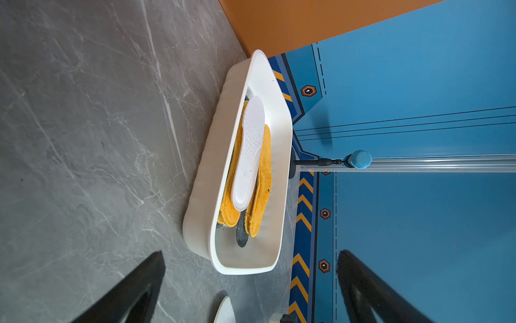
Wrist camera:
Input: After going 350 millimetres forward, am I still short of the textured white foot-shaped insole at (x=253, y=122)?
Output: No
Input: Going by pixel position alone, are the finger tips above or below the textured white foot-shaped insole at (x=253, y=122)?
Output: Below
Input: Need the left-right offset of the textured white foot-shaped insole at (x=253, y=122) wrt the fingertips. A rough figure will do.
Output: Right by 2 millimetres
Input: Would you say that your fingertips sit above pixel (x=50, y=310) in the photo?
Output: Yes
